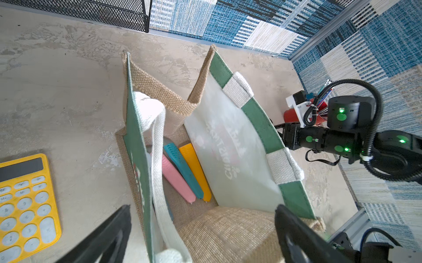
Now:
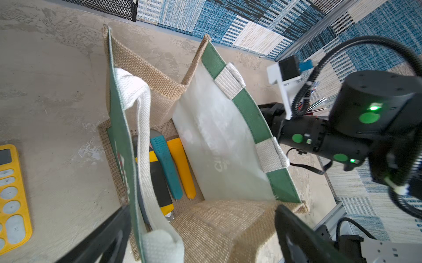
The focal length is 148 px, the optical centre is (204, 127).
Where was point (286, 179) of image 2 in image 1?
[300, 192]
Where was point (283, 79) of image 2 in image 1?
moved
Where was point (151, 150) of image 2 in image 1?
[164, 157]
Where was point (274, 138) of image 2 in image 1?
[287, 149]
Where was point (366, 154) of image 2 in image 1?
moved
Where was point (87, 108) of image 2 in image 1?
[106, 117]
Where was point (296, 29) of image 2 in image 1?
[311, 25]
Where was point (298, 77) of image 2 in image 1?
moved
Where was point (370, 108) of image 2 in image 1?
moved
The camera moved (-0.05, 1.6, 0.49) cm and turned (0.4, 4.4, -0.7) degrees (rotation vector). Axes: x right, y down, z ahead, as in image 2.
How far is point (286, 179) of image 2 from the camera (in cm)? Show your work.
In image 1: (300, 192)
Lens distortion: small
With the camera's turn undone = (300, 192) rotated by (-0.4, -4.4, 0.7) degrees = (284, 191)
Shift in y = 191 - 179 = 12 px
Pixels from centre = 191 - 127 = 64 px
Depth = (focal length * move down - pixels from centre * move ahead) / shift = (148 * 1.6 - 64 * 0.49) / 12 = (236.8 - 31.36) / 12 = 205.44 / 12 = 17.1 cm
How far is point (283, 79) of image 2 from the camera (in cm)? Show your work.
In image 1: it moved, so can't triangulate
Estimated depth ~ 23.2 cm
